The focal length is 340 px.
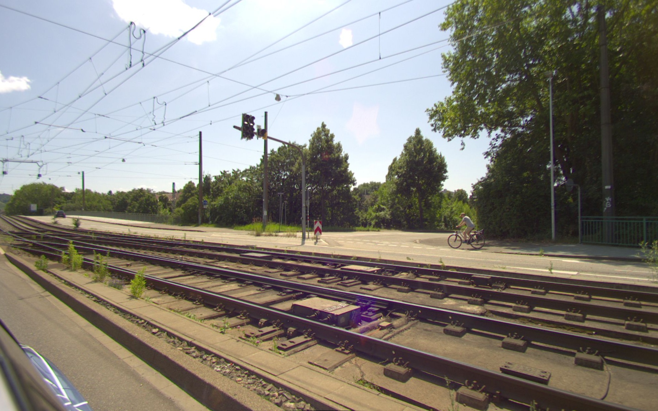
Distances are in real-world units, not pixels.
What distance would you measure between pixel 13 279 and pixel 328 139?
1387 inches

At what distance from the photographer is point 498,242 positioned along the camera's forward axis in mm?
19434

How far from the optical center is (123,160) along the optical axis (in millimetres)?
37293

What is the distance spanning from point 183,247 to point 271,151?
96.9 feet

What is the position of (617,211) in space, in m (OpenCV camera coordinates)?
(14.62, 0.34, 17.00)

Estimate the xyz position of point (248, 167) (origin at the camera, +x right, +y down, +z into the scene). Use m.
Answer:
(-9.94, -4.75, 45.45)

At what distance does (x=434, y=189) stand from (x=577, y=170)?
70.3ft

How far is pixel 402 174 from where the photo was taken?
40813mm

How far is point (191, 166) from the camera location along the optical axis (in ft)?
141

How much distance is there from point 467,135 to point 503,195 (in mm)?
7353

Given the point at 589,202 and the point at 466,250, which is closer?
the point at 466,250

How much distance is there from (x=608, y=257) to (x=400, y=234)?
2117 cm

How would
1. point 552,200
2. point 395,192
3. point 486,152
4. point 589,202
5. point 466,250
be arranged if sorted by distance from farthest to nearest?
1. point 395,192
2. point 486,152
3. point 552,200
4. point 589,202
5. point 466,250

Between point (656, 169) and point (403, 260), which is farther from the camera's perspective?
point (656, 169)

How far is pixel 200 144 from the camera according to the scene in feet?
141

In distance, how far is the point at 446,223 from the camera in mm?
42055

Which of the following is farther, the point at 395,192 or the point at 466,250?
the point at 395,192

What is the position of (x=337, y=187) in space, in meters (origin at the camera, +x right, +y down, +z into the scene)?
(1.65, -2.01, 42.09)

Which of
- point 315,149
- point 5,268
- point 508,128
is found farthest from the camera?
point 315,149

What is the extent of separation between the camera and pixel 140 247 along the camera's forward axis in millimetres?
14534

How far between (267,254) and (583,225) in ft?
61.6

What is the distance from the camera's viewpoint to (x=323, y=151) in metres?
39.0

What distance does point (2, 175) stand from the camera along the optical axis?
3709 cm
